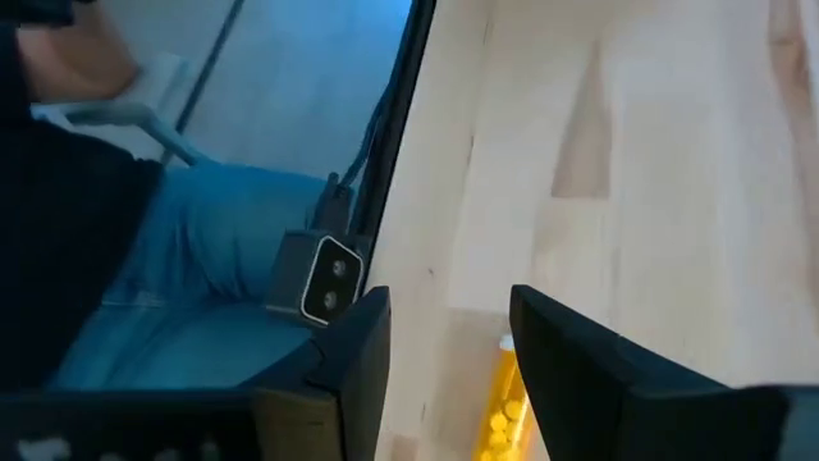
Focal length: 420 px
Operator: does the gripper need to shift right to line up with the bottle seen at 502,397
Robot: Yes
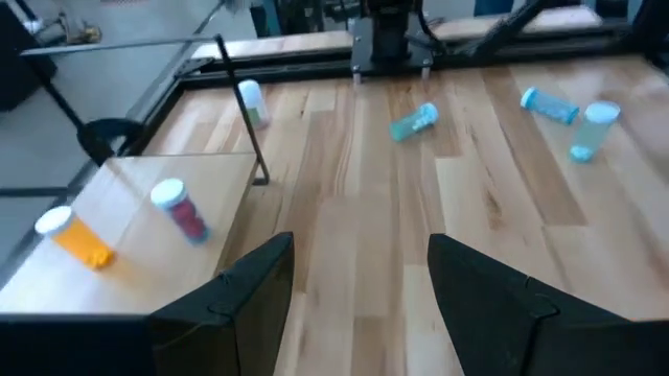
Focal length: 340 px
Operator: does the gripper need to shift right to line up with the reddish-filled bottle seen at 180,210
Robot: No
